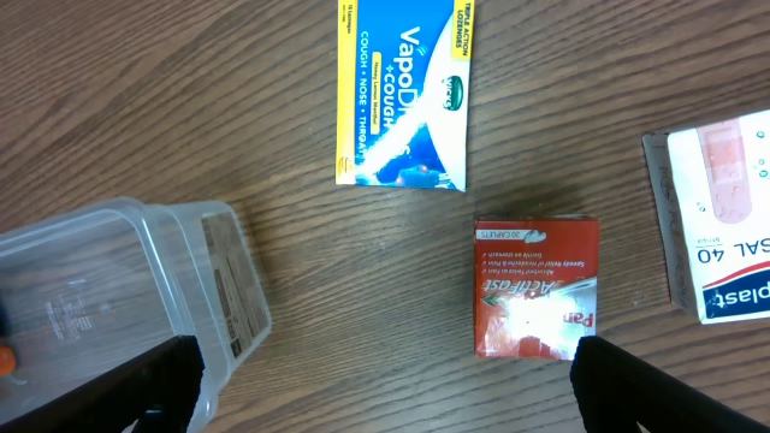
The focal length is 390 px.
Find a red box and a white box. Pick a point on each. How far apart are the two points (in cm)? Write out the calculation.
Red box: pixel (535, 253), depth ≈ 22.8 cm
White box: pixel (706, 160), depth ≈ 20.2 cm
Offset across the image ≈ 9.5 cm
Depth offset = 22.8 - 20.2 = 2.6 cm
Distance = √(offset across the image² + depth offset²) = √(9.5² + 2.6²) = 9.8 cm
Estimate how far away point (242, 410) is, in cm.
32.2
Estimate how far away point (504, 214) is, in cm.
25.9
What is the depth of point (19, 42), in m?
0.31
